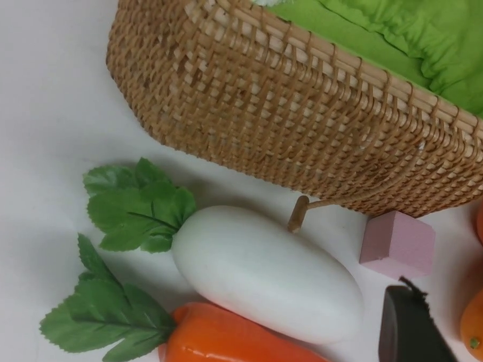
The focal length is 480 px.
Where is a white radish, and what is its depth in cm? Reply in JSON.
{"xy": [254, 267], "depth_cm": 26.2}
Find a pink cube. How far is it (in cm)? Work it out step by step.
Pixel: (396, 254)
Opposite edges: (363, 238), (433, 252)
Apparent size = sqrt((433 - 363)^2 + (252 - 238)^2) = 71 px
True size: about 4.9 cm
Distance = focal length * true size / apparent size = 480 * 4.9 / 71 = 33.1 cm
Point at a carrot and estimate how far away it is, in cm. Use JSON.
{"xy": [220, 350], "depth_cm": 25.2}
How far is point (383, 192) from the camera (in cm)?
31.8
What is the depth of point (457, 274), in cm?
39.3
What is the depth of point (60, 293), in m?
0.26
